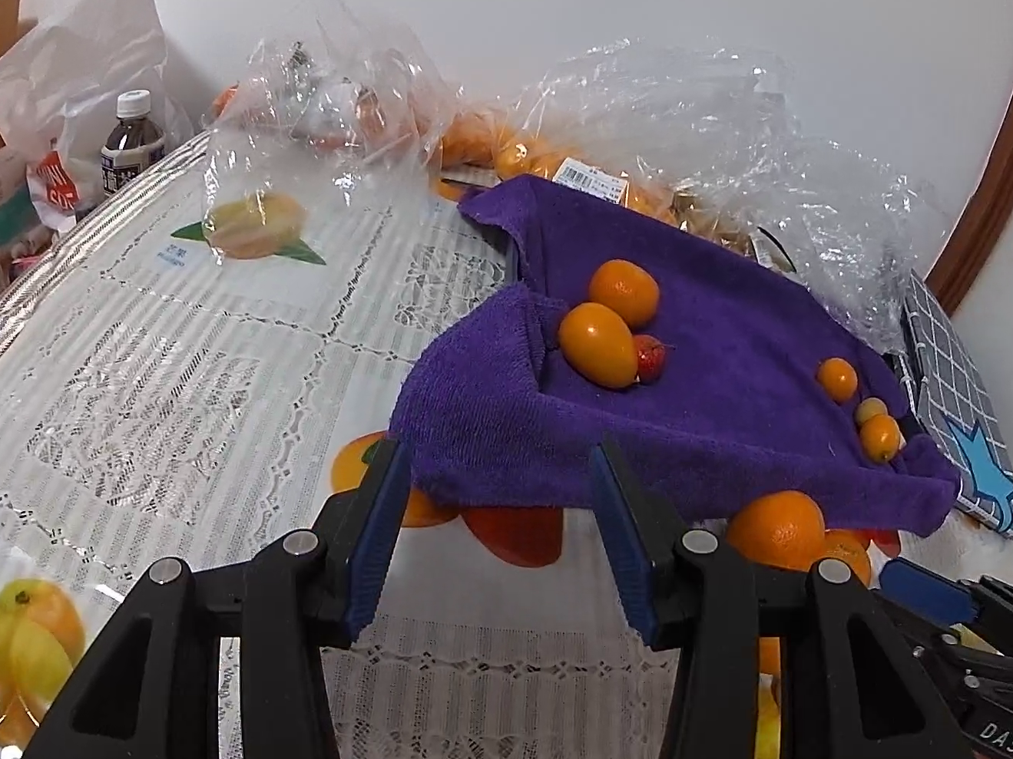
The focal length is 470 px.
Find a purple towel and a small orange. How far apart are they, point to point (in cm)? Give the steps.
Purple towel: at (500, 424), depth ~ 15.2 cm
Small orange: at (620, 285), depth ~ 24.8 cm
Gap in the image plane ~ 8.5 cm
Depth gap = 24.8 - 15.2 = 9.6 cm
Total distance = sqrt(gap in the image plane**2 + depth gap**2) = sqrt(8.5**2 + 9.6**2) = 12.8 cm
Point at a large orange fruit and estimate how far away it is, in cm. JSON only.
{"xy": [782, 528], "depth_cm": 14.3}
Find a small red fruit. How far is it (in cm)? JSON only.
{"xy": [650, 351], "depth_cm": 22.2}
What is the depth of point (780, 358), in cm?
29.4
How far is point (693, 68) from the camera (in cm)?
34.4
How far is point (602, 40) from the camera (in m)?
0.399
